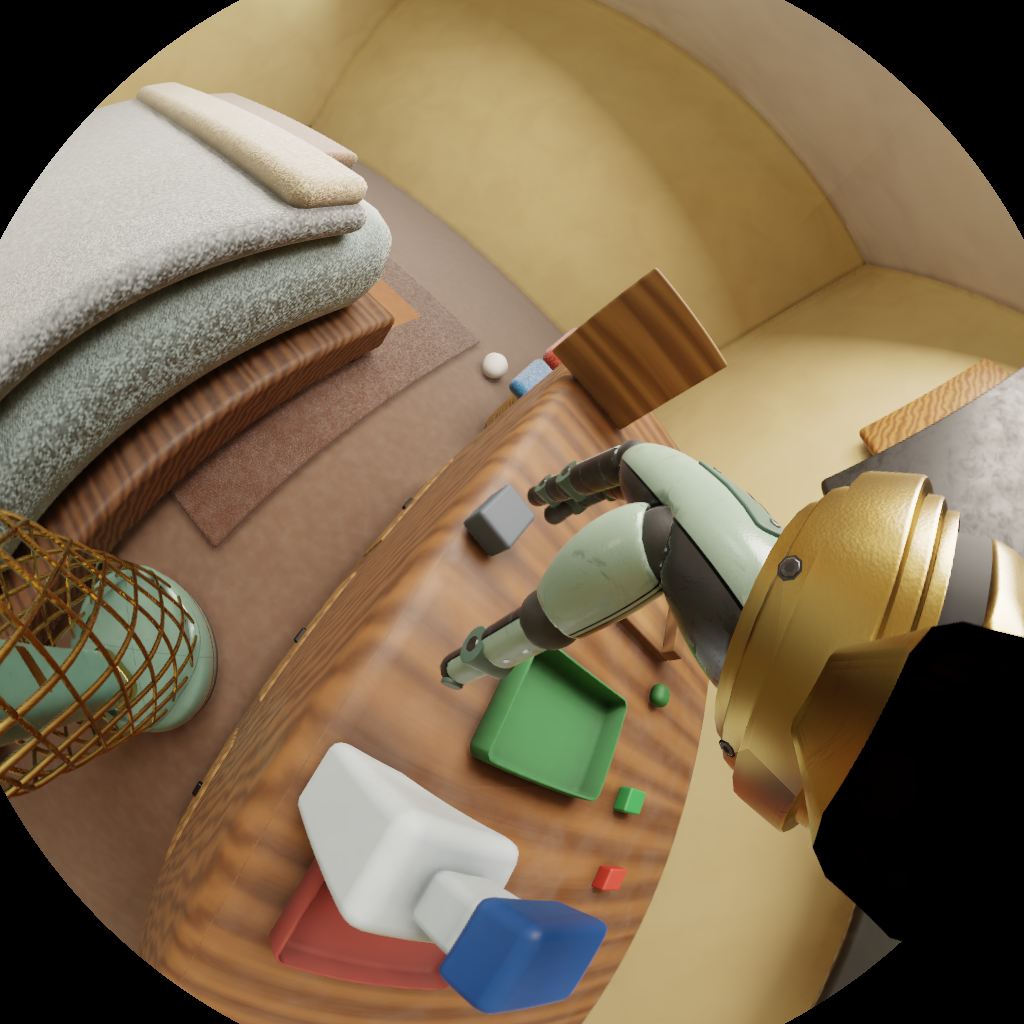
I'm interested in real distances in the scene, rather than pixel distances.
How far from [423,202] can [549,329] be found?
174.7cm

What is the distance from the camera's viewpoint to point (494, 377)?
177.3cm

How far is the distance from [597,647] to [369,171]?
4.005 m

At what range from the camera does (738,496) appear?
0.065m

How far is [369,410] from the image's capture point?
122.8cm

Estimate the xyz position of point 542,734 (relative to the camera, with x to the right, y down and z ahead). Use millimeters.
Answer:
(27, 193, 261)

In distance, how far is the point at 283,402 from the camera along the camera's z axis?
1000 millimetres

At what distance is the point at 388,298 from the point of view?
4.928 feet

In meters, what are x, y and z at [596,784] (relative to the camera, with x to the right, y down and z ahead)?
(0.078, 0.252, 0.248)

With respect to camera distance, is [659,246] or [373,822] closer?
[373,822]

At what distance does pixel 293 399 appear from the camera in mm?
1029

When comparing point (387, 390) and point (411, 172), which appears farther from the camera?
point (411, 172)

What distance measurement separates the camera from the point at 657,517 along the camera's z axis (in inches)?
2.95

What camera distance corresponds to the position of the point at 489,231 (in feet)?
7.465

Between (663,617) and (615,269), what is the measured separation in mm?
2730

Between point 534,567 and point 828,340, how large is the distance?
2.120 meters

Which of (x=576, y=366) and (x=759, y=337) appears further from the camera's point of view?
(x=759, y=337)

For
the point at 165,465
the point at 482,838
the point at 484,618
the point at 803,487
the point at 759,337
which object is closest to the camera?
the point at 482,838

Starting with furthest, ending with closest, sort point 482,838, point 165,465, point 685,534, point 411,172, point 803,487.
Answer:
point 411,172, point 803,487, point 165,465, point 482,838, point 685,534

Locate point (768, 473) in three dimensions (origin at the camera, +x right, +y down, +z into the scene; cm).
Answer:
(96.7, -14.5, 106.8)

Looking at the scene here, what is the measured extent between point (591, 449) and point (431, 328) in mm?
1532

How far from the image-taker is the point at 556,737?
0.880 feet

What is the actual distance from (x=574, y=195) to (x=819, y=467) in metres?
2.520
